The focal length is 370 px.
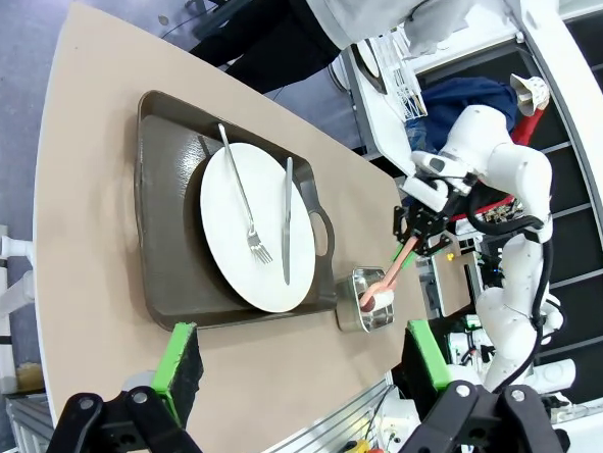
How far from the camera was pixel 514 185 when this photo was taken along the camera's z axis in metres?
0.583

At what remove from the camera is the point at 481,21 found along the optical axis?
4.410 meters

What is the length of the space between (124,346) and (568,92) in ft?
17.687

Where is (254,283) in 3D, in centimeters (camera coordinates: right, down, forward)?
(-6.3, 7.7, 49.5)

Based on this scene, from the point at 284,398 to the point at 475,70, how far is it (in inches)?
218.69

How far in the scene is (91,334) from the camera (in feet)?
0.974

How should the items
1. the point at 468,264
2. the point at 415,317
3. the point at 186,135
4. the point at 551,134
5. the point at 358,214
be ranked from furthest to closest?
the point at 551,134 > the point at 468,264 > the point at 415,317 > the point at 358,214 > the point at 186,135

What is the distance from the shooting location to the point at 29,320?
2.904ft

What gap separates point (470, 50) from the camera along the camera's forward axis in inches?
179.45

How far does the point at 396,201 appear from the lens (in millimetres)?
1260

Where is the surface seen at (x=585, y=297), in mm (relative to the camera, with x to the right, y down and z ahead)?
(3838, 951, 3908)

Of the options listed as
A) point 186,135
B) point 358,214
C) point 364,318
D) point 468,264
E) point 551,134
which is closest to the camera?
point 186,135

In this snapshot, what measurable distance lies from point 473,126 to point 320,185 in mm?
340

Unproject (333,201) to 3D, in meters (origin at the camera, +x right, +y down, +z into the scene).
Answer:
(0.069, -0.055, 0.809)

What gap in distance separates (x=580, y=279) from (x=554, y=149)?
70.03 inches

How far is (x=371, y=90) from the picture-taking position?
147.8cm

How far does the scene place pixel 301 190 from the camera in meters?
0.662

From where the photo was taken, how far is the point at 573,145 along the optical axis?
3902 millimetres

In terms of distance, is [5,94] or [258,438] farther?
[5,94]

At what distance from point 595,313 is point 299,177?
17.245ft

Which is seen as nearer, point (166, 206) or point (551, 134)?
point (166, 206)

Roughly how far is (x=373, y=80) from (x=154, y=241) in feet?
4.389

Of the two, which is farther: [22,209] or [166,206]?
[22,209]
